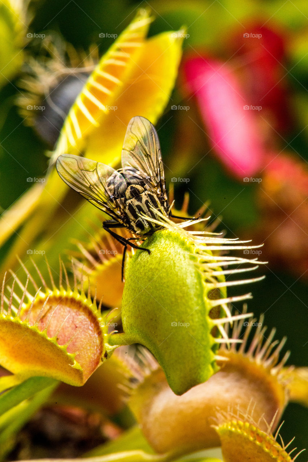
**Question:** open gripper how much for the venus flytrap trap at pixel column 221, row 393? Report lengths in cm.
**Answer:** About 1.7 cm.

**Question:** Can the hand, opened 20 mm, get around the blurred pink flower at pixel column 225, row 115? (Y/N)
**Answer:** Y.

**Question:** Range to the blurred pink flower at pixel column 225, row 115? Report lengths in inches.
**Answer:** About 4.8 in.

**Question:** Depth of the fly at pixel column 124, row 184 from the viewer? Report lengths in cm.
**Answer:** About 8.4 cm.

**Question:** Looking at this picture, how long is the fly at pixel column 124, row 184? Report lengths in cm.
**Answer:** About 1.7 cm.

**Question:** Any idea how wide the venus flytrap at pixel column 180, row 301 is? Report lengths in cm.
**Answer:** About 1.3 cm.

